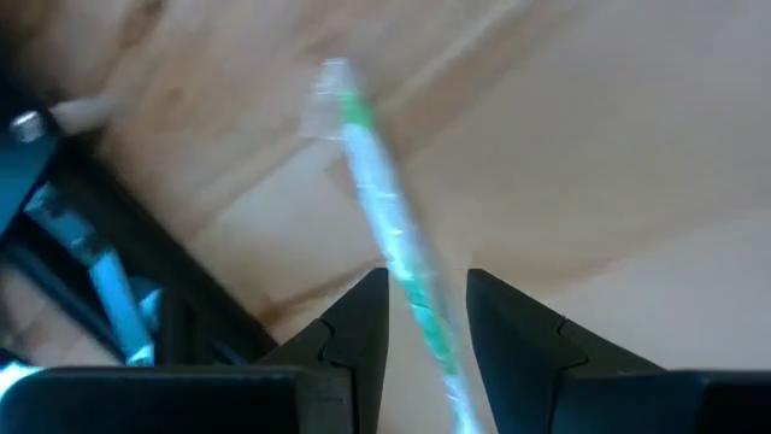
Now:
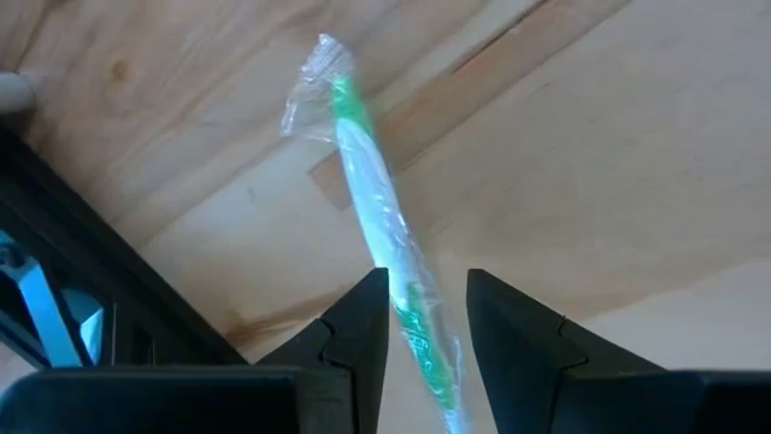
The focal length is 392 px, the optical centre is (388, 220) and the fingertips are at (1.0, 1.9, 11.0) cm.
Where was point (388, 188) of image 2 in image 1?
[392, 182]
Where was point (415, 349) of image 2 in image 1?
[420, 318]
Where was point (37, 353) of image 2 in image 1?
[99, 332]
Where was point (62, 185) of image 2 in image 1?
[126, 190]
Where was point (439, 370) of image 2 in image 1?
[442, 336]
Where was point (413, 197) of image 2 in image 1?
[417, 180]
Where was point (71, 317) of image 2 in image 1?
[137, 298]
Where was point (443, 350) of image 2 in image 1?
[447, 317]
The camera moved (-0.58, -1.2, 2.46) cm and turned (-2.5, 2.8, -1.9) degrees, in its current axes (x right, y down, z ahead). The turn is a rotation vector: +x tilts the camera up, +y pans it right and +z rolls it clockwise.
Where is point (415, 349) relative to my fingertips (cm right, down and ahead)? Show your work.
Match in image 1: (420, 318)
Lens distortion: small
With the camera's turn undone = (420, 318) rotated by (2.5, -2.8, 1.9) degrees = (398, 300)
Shift in y = 300 - 349 = -49 px
Pixels from centre = 300 - 220 = 80 px
Depth = (focal length * move down - pixels from centre * move ahead) / shift = (392 * (-1.2) - 80 * 2.46) / (-49) = (-470.4 - 196.8) / (-49) = -667.2 / (-49) = 13.6 cm
Right of the camera = (x - centre x) * depth / focal length = (415 - 388) * 13.6 / 392 = 0.9 cm
Down from the camera = (y - centre y) * depth / focal length = (349 - 220) * 13.6 / 392 = 4.5 cm
From the fingertips = (right, down, depth) - fingertips = (0.9, 4.5, 13.6) - (1.0, 1.9, 11.0) = (-0.1, 2.6, 2.6) cm
Would closing now pinch that exact spot? no
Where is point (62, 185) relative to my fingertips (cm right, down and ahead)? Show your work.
Match in image 1: (126, 190)
Lens distortion: small
With the camera's turn undone = (126, 190) rotated by (2.5, -2.8, 1.9) degrees = (97, 162)
Shift in x = 97 - 62 = 35 px
Pixels from centre = 97 - 388 = -291 px
Depth = (focal length * move right - pixels from centre * move ahead) / shift = (392 * (-0.58) - (-291) * 2.46) / 35 = (-227.36 - (-715.86)) / 35 = 488.5 / 35 = 14.0 cm
Right of the camera: about -11.8 cm
Down from the camera: about -1.3 cm
From the fingertips = (right, down, depth) - fingertips = (-11.8, -1.3, 14.0) - (1.0, 1.9, 11.0) = (-12.8, -3.2, 3.0) cm
Would closing now pinch that exact spot? no
